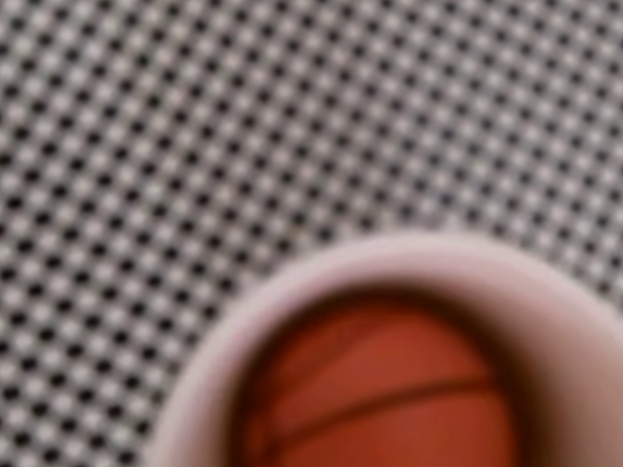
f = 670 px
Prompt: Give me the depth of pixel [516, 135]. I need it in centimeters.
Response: 21.0 cm

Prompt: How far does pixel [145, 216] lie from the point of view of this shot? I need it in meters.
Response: 0.204 m

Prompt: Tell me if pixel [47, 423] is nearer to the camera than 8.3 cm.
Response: no

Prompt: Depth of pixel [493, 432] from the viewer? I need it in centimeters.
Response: 19.1 cm

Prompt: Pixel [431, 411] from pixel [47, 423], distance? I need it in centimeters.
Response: 10.9 cm

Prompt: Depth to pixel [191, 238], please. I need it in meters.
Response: 0.204 m

